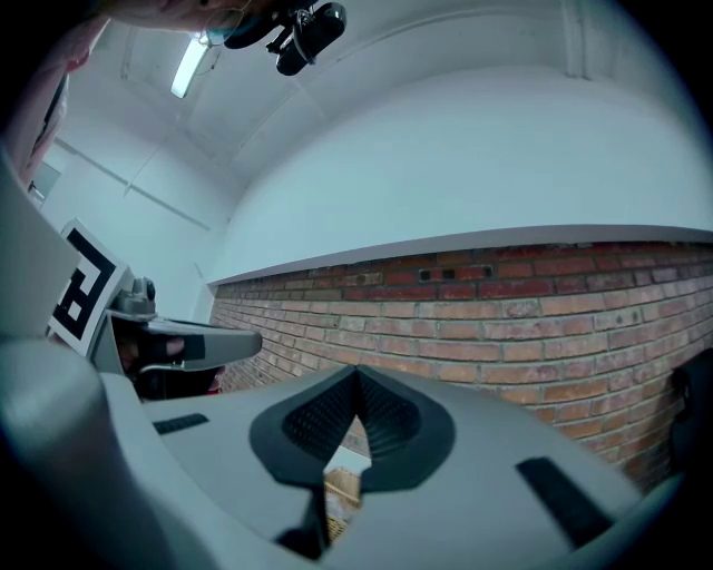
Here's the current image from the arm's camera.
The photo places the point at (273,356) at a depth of 76 cm.
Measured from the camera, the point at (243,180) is 204 cm away.
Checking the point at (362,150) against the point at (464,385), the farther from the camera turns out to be the point at (362,150).
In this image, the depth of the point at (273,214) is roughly 102 cm.
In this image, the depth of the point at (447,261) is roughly 49 cm.
